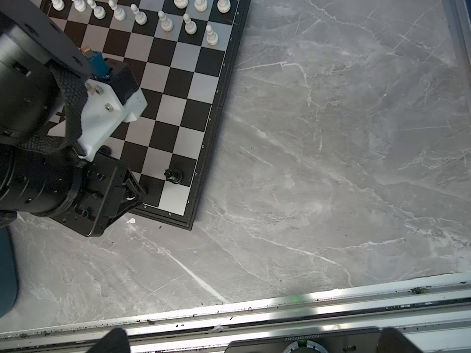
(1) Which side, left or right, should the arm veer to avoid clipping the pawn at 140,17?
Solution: right
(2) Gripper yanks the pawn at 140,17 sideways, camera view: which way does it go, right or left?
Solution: right
